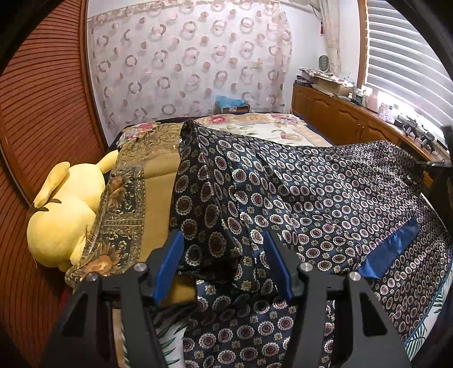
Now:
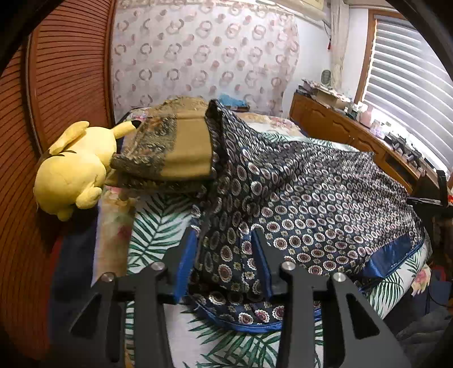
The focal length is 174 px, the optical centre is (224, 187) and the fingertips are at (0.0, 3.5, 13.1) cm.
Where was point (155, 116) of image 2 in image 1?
[117, 175]
